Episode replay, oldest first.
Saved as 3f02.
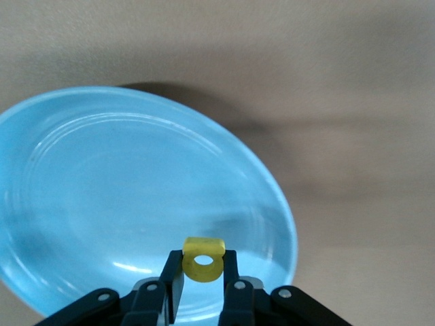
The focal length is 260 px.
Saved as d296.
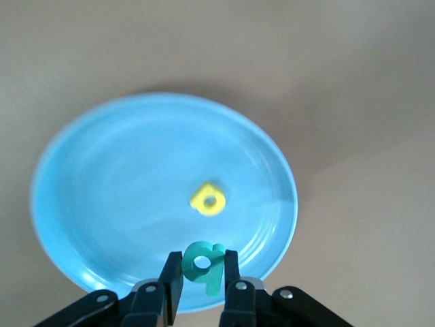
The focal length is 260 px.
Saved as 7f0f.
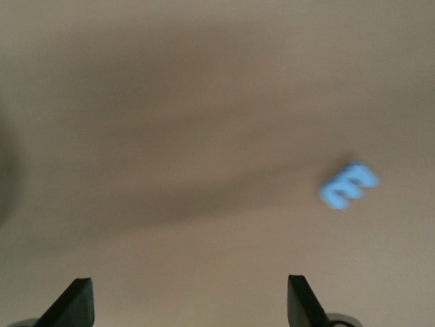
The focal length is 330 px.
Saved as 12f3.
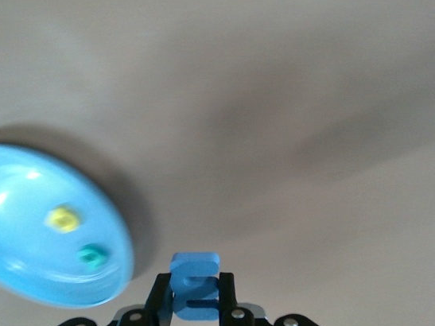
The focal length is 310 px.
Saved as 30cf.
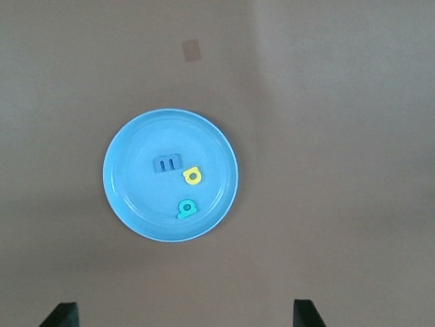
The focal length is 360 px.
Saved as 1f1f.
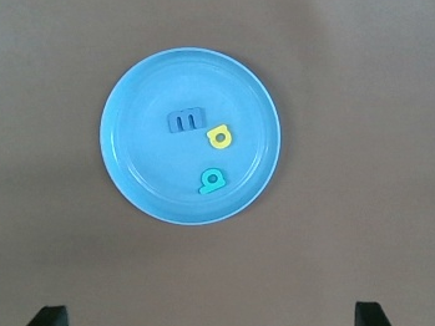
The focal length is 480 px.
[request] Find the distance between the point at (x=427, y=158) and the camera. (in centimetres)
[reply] 55.1
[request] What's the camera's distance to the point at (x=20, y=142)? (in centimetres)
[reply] 56.8
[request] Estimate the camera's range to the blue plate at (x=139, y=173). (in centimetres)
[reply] 56.0
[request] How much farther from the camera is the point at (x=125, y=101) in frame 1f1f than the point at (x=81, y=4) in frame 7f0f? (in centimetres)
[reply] 35.2
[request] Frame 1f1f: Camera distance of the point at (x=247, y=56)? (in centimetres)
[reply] 53.7
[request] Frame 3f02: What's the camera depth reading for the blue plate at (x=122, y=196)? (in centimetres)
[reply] 16.5
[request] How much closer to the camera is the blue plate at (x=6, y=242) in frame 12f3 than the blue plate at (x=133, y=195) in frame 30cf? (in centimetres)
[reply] 22.7
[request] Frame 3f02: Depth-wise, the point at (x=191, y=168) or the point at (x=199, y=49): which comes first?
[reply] point at (x=199, y=49)
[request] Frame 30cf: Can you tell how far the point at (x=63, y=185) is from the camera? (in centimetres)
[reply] 55.1
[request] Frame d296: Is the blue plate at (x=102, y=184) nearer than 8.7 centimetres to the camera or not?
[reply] No
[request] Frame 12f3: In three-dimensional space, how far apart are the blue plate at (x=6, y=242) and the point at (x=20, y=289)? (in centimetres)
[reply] 5.8
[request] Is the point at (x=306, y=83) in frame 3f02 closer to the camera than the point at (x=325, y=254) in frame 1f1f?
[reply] Yes
